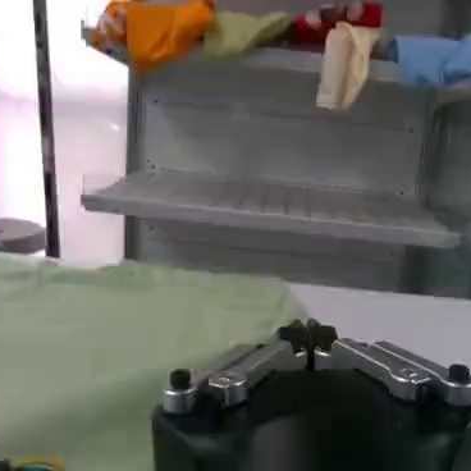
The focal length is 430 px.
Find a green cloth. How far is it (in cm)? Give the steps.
Pixel: (243, 31)
Opposite edges: (207, 34), (278, 36)
Size in the image = √((278 − 207)² + (36 − 34)²) = 71 px
Real size ≈ 15.1 cm
Distance = focal length × real size / size in the image = 430 × 15.1 / 71 = 91.5 cm
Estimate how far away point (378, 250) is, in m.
1.365
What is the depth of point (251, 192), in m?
1.191
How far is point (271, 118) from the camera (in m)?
1.274
